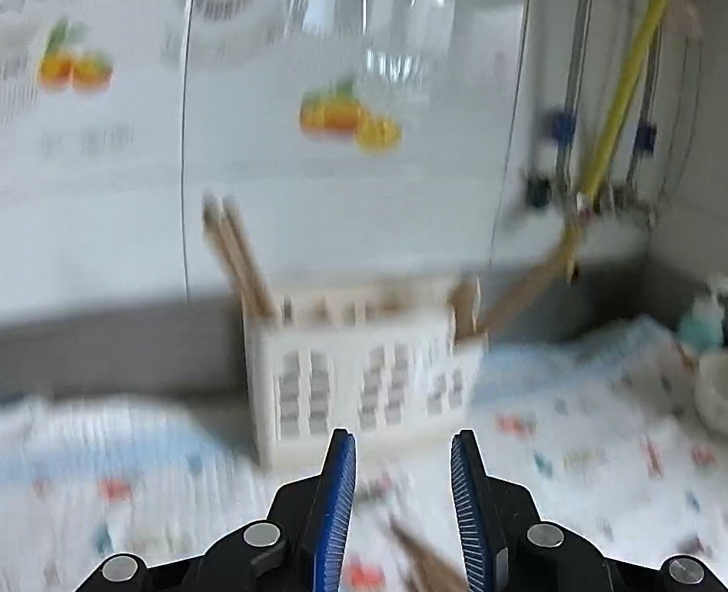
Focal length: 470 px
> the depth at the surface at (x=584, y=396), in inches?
19.5 inches.
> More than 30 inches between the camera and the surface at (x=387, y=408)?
No.
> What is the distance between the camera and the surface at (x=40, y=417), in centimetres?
33.7 centimetres.
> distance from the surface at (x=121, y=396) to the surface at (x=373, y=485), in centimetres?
24.0 centimetres.
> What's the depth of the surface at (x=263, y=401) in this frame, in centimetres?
33.2 centimetres.
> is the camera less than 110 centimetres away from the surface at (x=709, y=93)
Yes.
